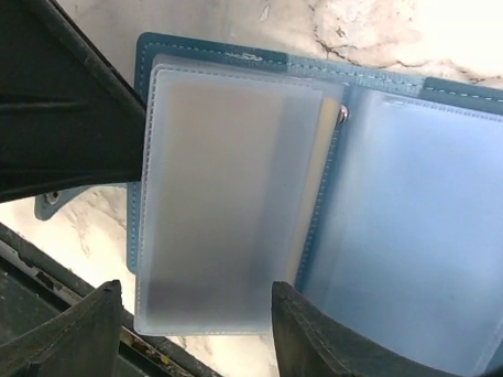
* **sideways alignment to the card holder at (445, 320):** 8.0 centimetres to the right
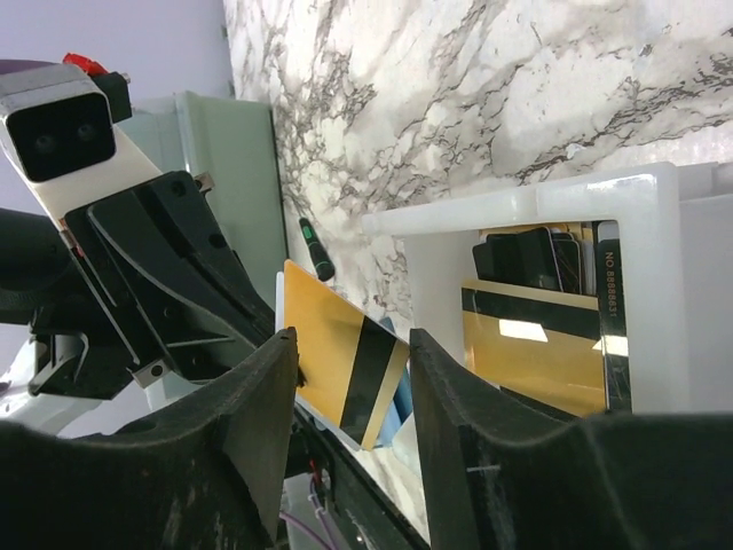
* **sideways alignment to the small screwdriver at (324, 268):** 4.1 centimetres to the left
